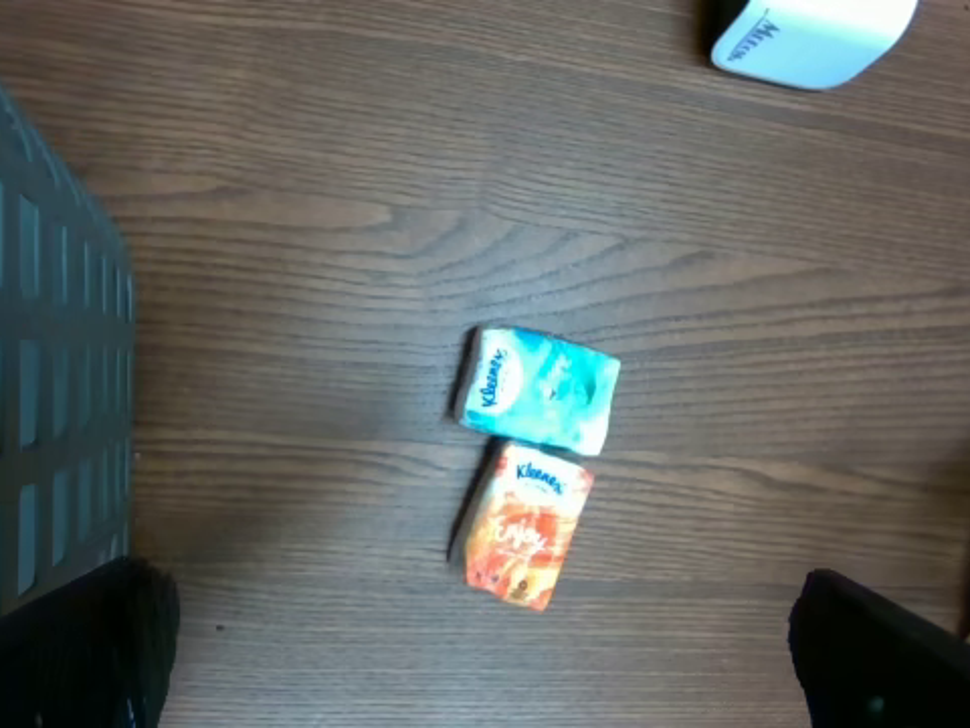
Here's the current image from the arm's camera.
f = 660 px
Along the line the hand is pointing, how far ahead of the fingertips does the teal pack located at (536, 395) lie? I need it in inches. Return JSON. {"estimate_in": 8.5}
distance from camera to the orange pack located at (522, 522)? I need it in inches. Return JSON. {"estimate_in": 13.0}
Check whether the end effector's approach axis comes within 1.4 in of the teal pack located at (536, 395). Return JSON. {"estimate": false}
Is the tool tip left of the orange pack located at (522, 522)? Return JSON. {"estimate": true}
